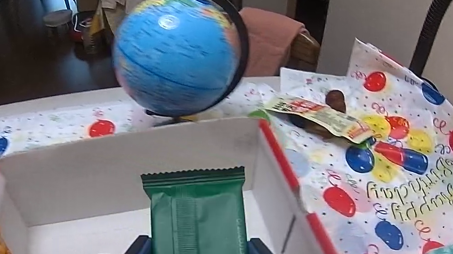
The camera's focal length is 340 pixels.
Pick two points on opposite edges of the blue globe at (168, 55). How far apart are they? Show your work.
Physical span ≈ 13.5 cm
Edges: (113, 55), (239, 55)
Span in the image = 239 − 113 = 126 px
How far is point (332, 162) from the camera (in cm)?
43.9
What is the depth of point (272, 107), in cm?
50.7
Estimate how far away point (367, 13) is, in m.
0.802
